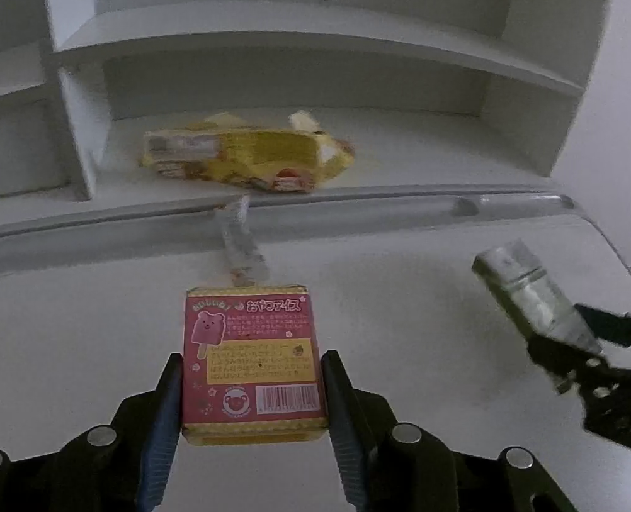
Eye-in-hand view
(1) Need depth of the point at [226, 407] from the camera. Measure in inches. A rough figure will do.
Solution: 4 inches
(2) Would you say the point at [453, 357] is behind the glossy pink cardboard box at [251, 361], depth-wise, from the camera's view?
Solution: yep
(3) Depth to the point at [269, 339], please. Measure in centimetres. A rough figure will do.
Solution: 12 centimetres
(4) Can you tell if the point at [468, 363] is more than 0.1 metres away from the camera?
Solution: yep
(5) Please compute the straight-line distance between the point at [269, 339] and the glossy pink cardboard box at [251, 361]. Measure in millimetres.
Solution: 9 millimetres
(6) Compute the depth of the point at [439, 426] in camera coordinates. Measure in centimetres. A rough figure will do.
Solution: 22 centimetres
